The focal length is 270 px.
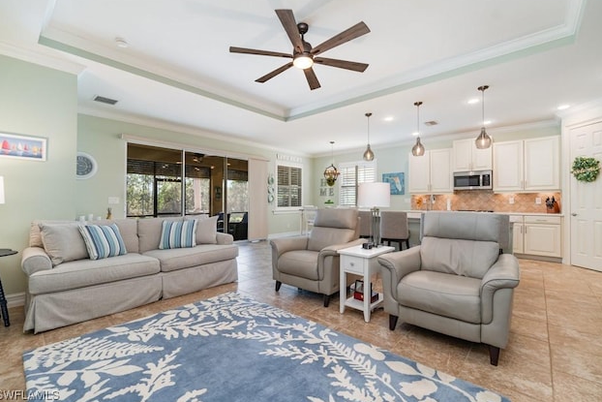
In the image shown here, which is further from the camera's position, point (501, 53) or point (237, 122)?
point (237, 122)

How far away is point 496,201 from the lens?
19.1 ft

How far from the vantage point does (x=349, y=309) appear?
287 centimetres

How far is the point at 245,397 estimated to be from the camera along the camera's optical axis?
1556mm

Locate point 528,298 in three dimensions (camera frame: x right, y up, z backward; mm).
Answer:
(2647, -1135, -3137)

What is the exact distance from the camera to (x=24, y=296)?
9.65 ft

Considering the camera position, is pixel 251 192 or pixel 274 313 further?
pixel 251 192

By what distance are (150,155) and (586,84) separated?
7263 mm

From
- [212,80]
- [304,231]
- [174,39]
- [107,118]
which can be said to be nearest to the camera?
[174,39]

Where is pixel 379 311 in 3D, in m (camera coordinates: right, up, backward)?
(0.82, -1.15, -2.83)

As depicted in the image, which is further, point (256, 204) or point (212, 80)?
point (256, 204)

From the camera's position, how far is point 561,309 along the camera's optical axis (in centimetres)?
282

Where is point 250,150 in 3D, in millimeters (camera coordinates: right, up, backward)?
(-1391, 1380, -7418)

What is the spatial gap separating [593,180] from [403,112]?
315 cm

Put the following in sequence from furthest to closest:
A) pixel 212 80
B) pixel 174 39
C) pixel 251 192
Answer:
pixel 251 192, pixel 212 80, pixel 174 39

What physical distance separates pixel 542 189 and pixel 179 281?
6.46 metres

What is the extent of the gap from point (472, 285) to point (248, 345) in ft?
5.98

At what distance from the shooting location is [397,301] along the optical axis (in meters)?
2.31

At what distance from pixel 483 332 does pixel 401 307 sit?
590mm

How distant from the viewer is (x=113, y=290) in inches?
108

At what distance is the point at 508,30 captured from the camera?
2.77m

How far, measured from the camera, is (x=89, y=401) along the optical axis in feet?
5.03

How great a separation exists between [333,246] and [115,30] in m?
3.26
